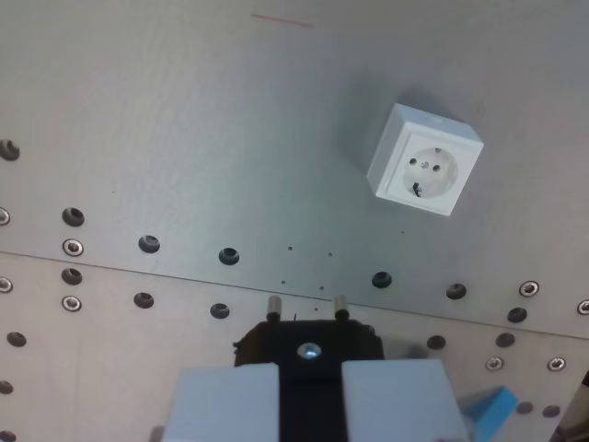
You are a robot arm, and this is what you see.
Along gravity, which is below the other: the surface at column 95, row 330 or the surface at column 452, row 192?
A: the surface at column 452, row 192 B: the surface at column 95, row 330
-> B
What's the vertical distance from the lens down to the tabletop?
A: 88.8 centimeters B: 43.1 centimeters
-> B
